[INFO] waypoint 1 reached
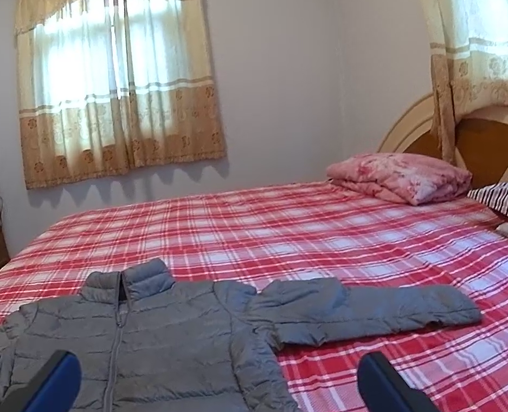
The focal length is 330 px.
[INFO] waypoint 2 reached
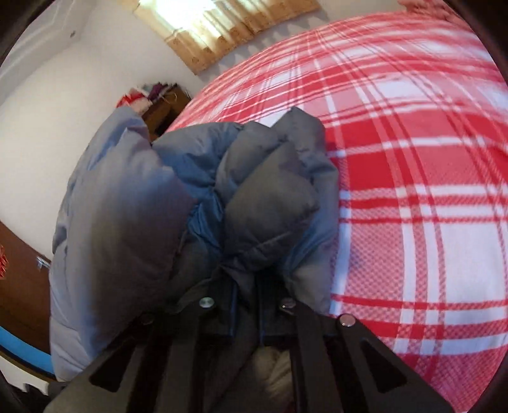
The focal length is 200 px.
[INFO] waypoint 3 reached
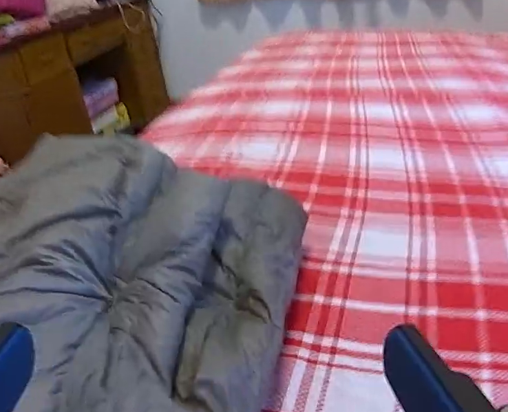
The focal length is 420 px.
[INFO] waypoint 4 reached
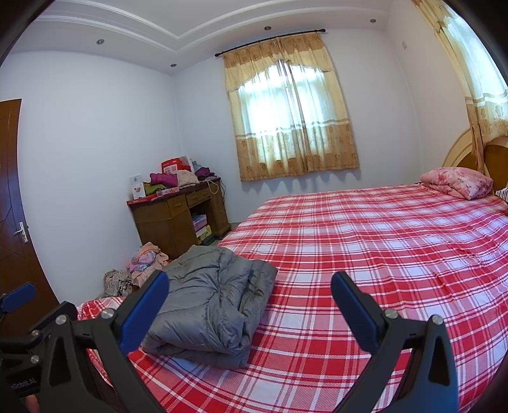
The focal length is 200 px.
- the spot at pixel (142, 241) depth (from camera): 2.0 metres
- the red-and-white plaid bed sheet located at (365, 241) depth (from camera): 0.6 metres
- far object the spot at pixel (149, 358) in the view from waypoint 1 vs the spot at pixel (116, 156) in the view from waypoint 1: The spot at pixel (116, 156) in the view from waypoint 1
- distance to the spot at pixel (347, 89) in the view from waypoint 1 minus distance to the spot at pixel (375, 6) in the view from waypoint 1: 0.7 metres
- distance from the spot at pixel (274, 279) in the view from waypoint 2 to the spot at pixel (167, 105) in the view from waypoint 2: 2.3 metres
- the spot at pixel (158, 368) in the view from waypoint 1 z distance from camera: 0.4 metres
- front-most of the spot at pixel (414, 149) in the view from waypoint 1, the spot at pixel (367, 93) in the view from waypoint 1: The spot at pixel (414, 149) in the view from waypoint 1
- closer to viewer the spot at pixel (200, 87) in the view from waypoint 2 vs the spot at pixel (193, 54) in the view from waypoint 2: The spot at pixel (193, 54) in the view from waypoint 2
